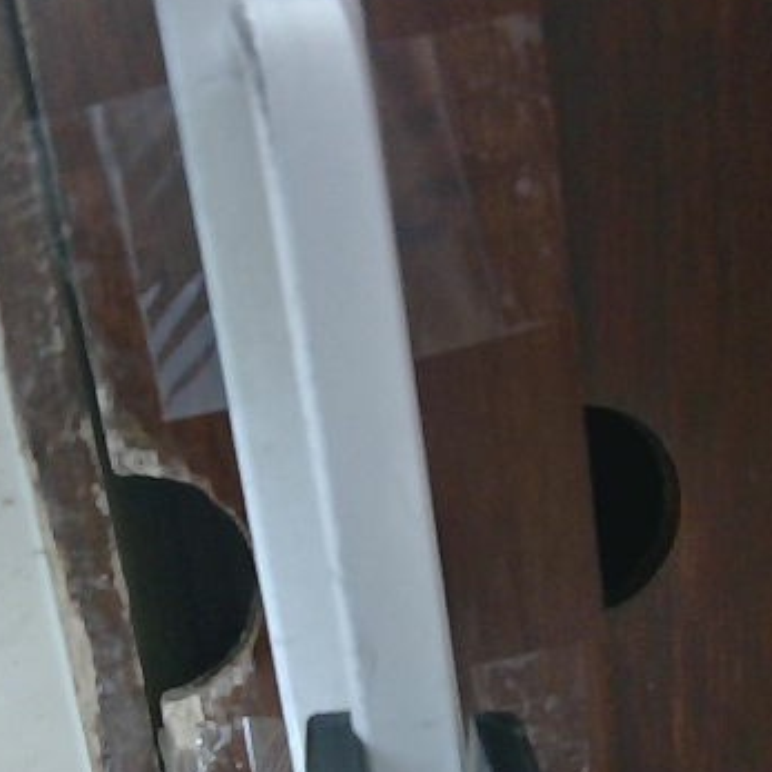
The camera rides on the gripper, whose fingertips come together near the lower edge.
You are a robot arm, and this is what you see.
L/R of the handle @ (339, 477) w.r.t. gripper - Left
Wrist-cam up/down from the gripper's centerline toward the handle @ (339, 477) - Up
